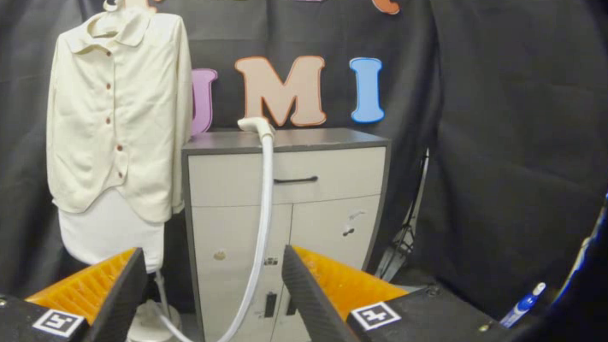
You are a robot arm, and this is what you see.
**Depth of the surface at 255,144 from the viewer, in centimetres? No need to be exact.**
69

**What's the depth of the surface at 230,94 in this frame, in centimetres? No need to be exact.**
98

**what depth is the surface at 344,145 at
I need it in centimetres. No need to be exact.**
70

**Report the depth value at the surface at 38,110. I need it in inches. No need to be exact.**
23

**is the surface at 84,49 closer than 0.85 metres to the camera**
yes

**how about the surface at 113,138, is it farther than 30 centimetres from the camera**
yes

